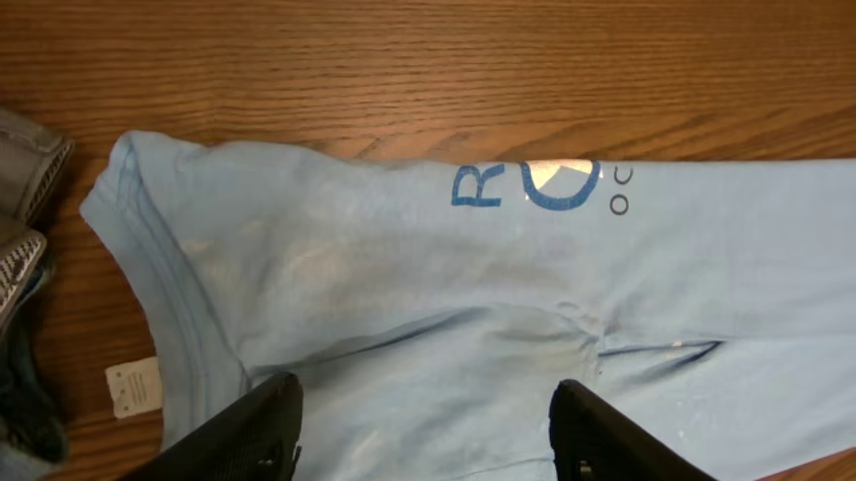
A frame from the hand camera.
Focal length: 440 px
how far forward along the gripper's pointing direction is the small white tag relative to the finger tips
3.6in.
